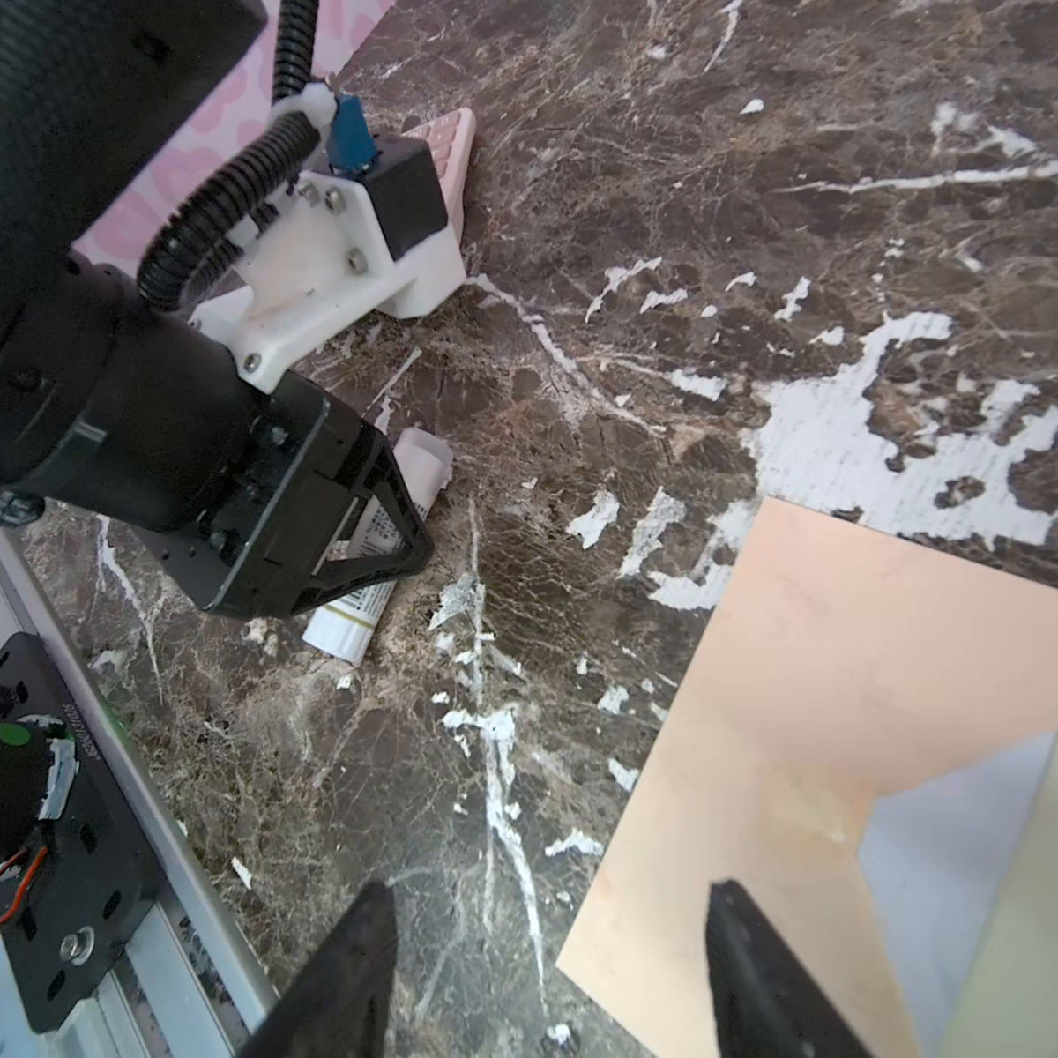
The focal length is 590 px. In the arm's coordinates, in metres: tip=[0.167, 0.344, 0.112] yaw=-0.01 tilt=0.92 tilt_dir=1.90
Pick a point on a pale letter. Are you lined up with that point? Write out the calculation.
Pale letter: pixel (949, 851)
Spot straight below the gripper: (675, 827)
Offset right in the image ~ 0.074 m
Offset up in the image ~ -0.004 m
Image right, in the arm's axes = (cos(yaw), sin(yaw)) = (cos(-0.01), sin(-0.01)) = (1.000, -0.010)
Image up, in the arm's axes = (-sin(yaw), cos(yaw)) = (0.010, 1.000)
Move = offset right * image right + offset up * image up = 0.074 * (1.000, -0.010) + (-0.004) * (0.010, 1.000) = (0.074, -0.005) m
New position = tip + move = (0.167, 0.344) + (0.074, -0.005) = (0.241, 0.339) m
Distance to move = sqrt(0.074**2 + (-0.005)**2) = 0.074 m
Lined up (within 0.02 m)? 0.074 >= 0.02, so no
